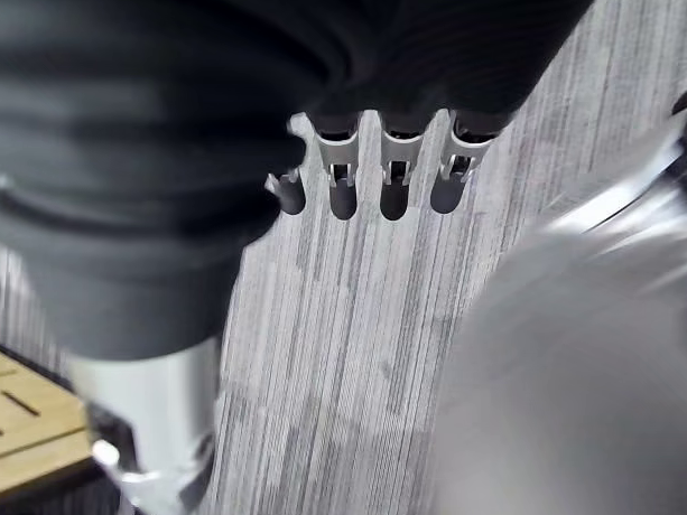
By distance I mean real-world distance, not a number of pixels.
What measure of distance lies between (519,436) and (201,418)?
0.442ft

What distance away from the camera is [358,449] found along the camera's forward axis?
629 mm

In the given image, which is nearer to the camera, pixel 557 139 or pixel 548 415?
pixel 548 415

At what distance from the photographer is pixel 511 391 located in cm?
15.2

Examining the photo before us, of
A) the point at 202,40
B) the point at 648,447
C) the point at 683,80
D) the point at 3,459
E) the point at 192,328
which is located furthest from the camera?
the point at 3,459

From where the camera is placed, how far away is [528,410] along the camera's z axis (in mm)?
145

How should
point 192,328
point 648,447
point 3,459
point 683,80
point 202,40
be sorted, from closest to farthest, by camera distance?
point 202,40 → point 192,328 → point 648,447 → point 683,80 → point 3,459

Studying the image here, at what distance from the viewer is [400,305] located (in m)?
0.613

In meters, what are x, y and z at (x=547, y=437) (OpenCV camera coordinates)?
(0.083, 0.074, 0.137)

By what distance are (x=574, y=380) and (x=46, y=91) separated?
0.181 m

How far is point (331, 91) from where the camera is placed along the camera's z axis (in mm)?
63

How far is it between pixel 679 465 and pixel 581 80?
576 mm

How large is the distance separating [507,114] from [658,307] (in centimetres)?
11.4

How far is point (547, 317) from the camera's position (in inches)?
6.20

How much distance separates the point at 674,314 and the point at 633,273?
0.070ft

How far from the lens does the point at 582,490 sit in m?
0.123

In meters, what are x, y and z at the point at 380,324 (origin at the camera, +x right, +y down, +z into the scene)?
(0.068, 0.124, 0.626)

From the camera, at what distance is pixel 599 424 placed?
0.130 m

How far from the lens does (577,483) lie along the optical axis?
12.5cm

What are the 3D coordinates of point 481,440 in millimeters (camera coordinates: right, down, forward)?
(62, 83, 152)

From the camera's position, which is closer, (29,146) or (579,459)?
(29,146)

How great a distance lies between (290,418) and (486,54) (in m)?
0.738

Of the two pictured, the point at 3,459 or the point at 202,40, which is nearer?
the point at 202,40
